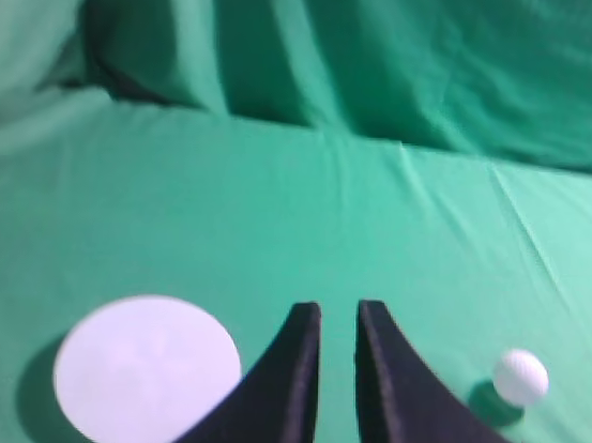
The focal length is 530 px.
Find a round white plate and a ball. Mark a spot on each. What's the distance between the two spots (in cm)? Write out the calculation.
Round white plate: at (146, 371), depth ≈ 35.0 cm
Ball: at (521, 376), depth ≈ 38.4 cm
Gap across the image ≈ 26.0 cm
Depth gap = 38.4 - 35.0 = 3.4 cm
Straight-line distance = √(gap across the image² + depth gap²) = √(26.0² + 3.4²) = 26.2 cm
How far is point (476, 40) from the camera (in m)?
0.673
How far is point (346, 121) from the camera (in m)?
0.731
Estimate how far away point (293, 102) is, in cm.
70.0
